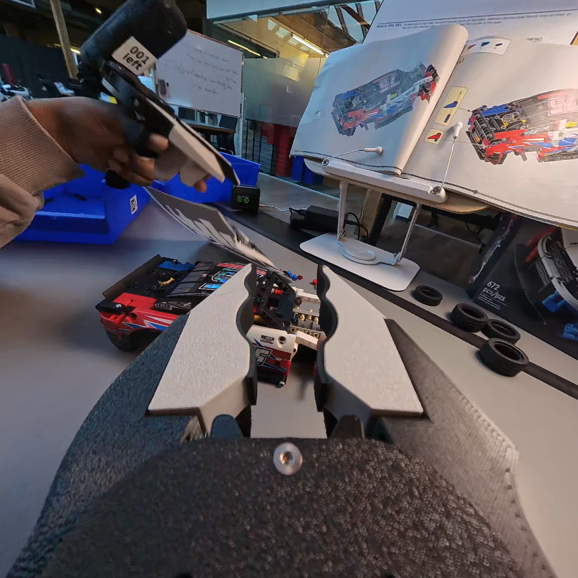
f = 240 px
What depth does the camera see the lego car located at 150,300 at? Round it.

Along the camera's viewing axis, the lego car located at 150,300 is 23 centimeters out.

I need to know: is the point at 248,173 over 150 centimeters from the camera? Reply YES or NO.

NO

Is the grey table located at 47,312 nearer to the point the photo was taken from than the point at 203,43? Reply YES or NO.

YES

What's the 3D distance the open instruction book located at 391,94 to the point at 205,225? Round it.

The 3D distance between the open instruction book located at 391,94 and the point at 205,225 comes to 35 centimeters.

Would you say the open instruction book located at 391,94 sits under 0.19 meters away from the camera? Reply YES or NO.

NO

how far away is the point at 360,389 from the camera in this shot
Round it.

The camera is separated from the point at 360,389 by 7 centimeters.

